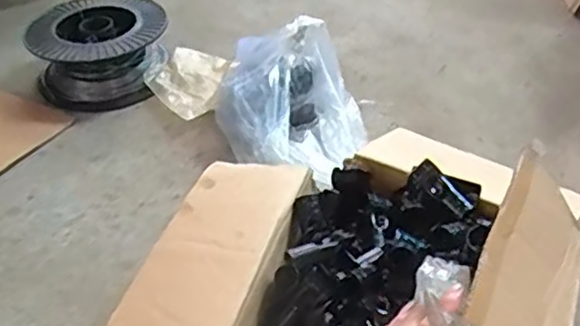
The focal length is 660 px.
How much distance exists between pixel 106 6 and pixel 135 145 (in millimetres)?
317

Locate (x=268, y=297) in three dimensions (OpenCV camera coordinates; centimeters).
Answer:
(-2.2, 13.9, 67.6)

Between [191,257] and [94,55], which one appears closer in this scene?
[191,257]

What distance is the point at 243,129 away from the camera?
0.980 m

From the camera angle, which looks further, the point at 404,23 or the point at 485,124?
the point at 404,23

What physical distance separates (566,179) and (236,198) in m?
0.495

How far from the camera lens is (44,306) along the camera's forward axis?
0.828 m

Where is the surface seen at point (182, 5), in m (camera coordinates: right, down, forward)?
(-0.236, -0.345, 1.448)

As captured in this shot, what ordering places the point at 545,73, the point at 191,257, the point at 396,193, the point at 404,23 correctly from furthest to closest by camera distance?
the point at 404,23, the point at 545,73, the point at 396,193, the point at 191,257

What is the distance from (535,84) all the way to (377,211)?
54.8cm

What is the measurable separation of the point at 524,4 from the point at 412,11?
23.7 centimetres

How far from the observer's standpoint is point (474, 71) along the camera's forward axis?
3.868 feet

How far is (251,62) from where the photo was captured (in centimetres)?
102.7

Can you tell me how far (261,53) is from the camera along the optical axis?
102.3 centimetres

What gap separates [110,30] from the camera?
115.2 cm

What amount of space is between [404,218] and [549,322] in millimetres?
207

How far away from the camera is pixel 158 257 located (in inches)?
28.18

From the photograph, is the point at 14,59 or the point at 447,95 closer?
the point at 447,95

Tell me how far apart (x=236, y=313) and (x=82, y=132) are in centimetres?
57.7

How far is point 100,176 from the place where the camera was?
1.003 metres

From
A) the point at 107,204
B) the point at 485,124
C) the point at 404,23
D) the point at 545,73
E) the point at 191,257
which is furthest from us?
the point at 404,23

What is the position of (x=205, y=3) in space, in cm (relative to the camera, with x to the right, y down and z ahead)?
(-18.3, -34.5, 142.4)

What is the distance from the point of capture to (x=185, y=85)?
3.679 ft
